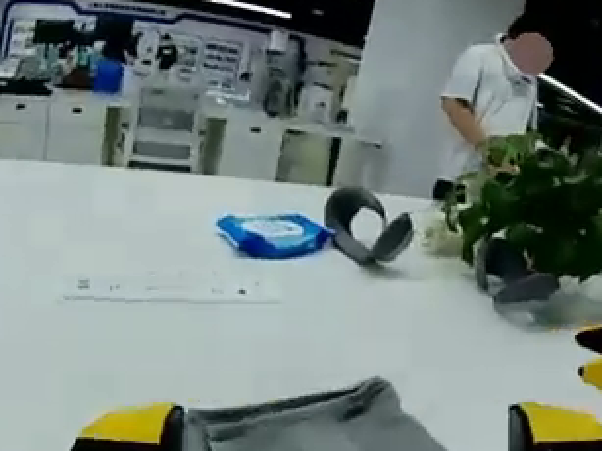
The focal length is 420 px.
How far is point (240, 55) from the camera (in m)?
5.802
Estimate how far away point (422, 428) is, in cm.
28.7
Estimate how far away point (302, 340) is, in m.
0.443
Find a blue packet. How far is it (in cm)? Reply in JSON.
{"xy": [283, 234], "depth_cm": 67.7}
